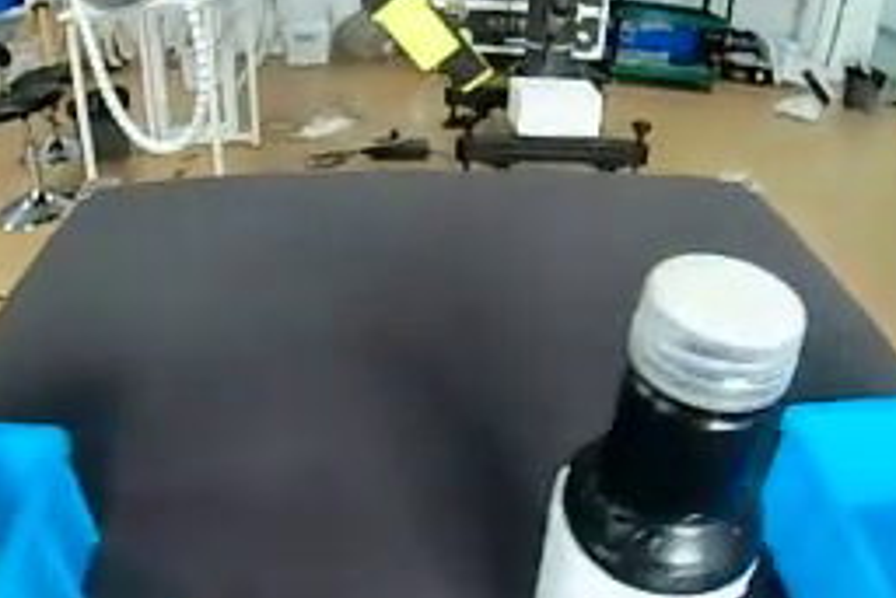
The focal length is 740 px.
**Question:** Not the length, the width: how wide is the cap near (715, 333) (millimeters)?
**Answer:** 38 mm

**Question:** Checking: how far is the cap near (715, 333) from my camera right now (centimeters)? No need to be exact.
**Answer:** 16 cm

